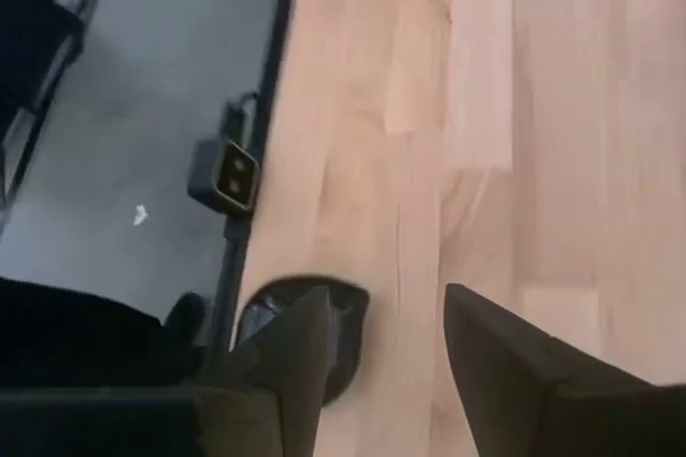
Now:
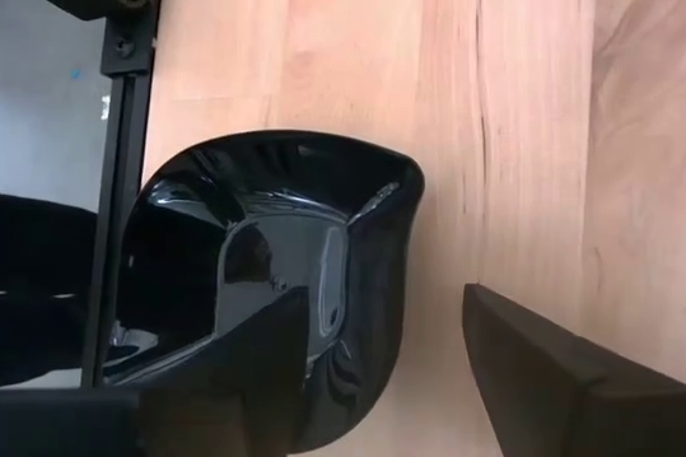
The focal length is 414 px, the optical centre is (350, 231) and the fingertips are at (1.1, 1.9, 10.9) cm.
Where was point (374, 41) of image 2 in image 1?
[354, 235]
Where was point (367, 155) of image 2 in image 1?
[345, 288]
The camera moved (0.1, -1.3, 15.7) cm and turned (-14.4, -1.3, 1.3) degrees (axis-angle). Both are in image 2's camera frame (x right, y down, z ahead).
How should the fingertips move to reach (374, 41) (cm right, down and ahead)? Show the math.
Match in image 1: (354, 235)
Lens distortion: small
With the camera's turn undone = (354, 235) rotated by (14.4, 1.3, -1.3) degrees = (363, 129)
Parallax in y = 129 - 41 = 88 px
Pixels from centre = 129 - 231 = -102 px
Depth = (focal length * move down - pixels from centre * move ahead) / parallax = (414 * (-1.3) - (-102) * 15.7) / 88 = (-538.2 - (-1601.4)) / 88 = 1063.2 / 88 = 12.1 cm
Right of the camera = (x - centre x) * depth / focal length = (374 - 350) * 12.1 / 414 = 0.7 cm
Down from the camera = (y - centre y) * depth / focal length = (41 - 231) * 12.1 / 414 = -5.6 cm
From the fingertips = (right, down, depth) - fingertips = (0.7, -5.6, 12.1) - (1.1, 1.9, 10.9) = (-0.4, -7.5, 1.2) cm
If I closed now, would that point be between the fingertips? no
